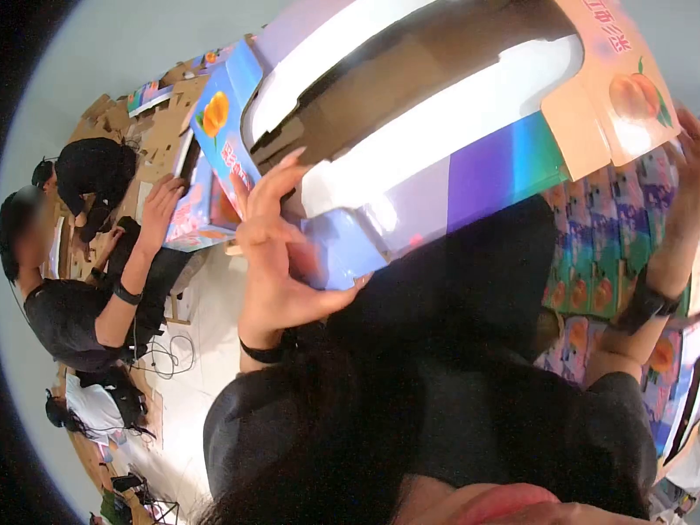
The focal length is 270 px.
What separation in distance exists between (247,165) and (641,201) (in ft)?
2.10

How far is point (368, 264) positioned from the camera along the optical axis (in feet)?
0.67

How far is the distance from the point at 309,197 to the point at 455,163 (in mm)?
111

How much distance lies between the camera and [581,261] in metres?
0.48

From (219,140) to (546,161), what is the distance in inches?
10.84

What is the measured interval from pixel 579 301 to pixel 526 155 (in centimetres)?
60.7

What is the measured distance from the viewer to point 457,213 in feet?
0.56

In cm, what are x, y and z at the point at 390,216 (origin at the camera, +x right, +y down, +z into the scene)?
(2.9, -3.3, 19.0)

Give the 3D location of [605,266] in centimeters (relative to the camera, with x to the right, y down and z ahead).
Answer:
(56.0, 1.1, 39.1)

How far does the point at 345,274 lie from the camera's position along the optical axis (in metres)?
0.22

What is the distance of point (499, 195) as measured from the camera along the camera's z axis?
0.501 feet

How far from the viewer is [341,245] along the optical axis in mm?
206

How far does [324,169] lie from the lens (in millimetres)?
186

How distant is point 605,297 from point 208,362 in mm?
1375

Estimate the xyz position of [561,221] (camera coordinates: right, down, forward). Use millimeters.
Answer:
(592, -120, 579)

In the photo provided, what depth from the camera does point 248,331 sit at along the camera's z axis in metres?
0.25

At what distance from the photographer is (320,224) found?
20.7 centimetres
